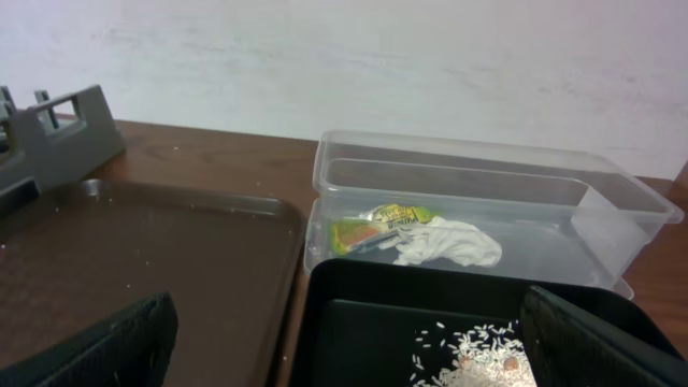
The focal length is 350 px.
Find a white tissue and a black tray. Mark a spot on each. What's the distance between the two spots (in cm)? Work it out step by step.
White tissue: at (449, 240), depth ≈ 33.3 cm
Black tray: at (373, 301), depth ≈ 31.2 cm
Gap across the image ≈ 9.1 cm
Depth gap = 33.3 - 31.2 = 2.1 cm
Total distance = √(gap across the image² + depth gap²) = √(9.1² + 2.1²) = 9.3 cm
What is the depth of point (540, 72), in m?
0.54
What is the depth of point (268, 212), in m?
0.41
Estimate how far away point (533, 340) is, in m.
0.08
